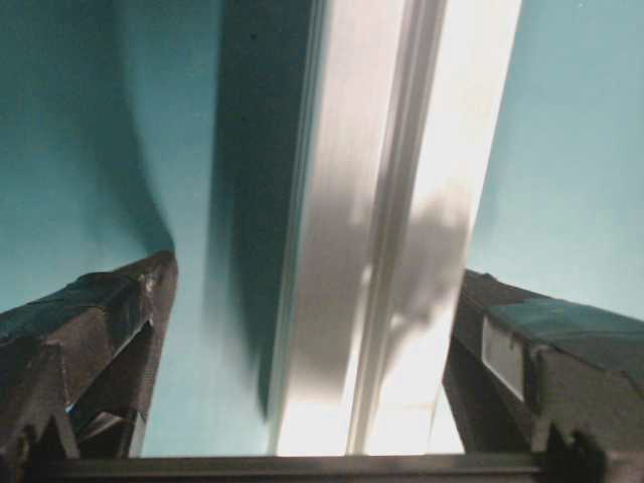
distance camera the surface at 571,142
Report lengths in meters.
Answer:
Seen from the camera, the surface at 571,142 lies at a depth of 0.156m.
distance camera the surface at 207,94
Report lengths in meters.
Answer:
Seen from the camera, the surface at 207,94 lies at a depth of 0.147m.
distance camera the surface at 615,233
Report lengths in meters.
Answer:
Seen from the camera, the surface at 615,233 lies at a depth of 0.164m.
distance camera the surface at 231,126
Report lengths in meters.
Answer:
Seen from the camera, the surface at 231,126 lies at a depth of 0.149m.
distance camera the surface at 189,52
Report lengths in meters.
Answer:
Seen from the camera, the surface at 189,52 lies at a depth of 0.144m.
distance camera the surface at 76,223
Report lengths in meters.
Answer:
Seen from the camera, the surface at 76,223 lies at a depth of 0.155m.
